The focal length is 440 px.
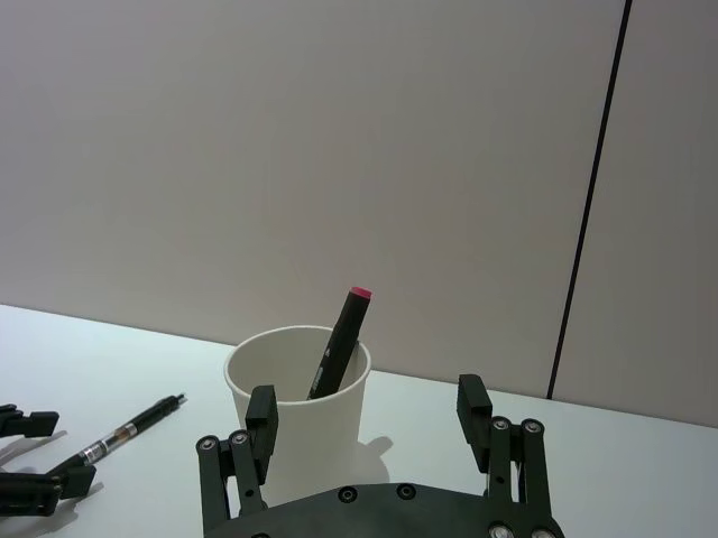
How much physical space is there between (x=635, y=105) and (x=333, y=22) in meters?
0.23

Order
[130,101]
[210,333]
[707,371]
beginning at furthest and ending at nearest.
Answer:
1. [210,333]
2. [130,101]
3. [707,371]

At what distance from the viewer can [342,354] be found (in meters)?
0.28

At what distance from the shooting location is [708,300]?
347 mm

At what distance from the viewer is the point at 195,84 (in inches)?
15.81

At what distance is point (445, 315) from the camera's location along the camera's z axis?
0.42 m

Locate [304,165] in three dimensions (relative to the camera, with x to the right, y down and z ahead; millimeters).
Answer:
(-47, -95, 401)

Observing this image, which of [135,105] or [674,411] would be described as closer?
[674,411]

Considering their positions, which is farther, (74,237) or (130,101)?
(74,237)

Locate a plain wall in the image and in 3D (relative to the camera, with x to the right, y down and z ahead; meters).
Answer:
(282, 147), at (-0.067, -0.111, 0.401)

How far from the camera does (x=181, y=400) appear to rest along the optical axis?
411 mm

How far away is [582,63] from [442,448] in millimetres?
312

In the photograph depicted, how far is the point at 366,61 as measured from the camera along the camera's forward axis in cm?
35.4

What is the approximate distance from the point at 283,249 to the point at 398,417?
0.19 m

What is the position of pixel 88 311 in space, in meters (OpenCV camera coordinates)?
(-0.333, 0.052, 0.543)

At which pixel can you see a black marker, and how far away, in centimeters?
(339, 349), 28.1 centimeters

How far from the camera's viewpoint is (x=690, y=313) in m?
0.35

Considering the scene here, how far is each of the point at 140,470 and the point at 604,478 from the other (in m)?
0.35

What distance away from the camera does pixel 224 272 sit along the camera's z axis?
1.537 feet
